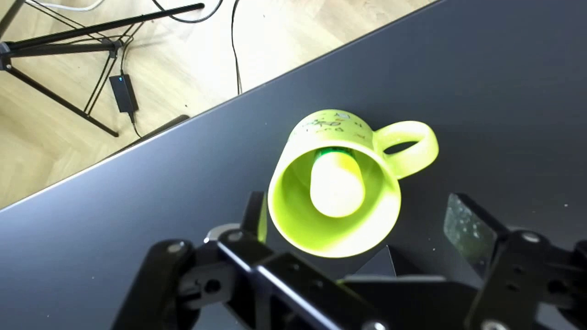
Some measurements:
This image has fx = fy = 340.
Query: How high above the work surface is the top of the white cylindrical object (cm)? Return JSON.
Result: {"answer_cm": 12.7}
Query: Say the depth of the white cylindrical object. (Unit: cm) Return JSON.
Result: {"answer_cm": 18.9}
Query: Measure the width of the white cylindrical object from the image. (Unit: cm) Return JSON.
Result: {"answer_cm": 3.0}
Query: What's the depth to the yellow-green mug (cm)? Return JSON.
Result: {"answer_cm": 23.1}
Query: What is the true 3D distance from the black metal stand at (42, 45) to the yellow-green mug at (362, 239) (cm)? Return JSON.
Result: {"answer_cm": 93.5}
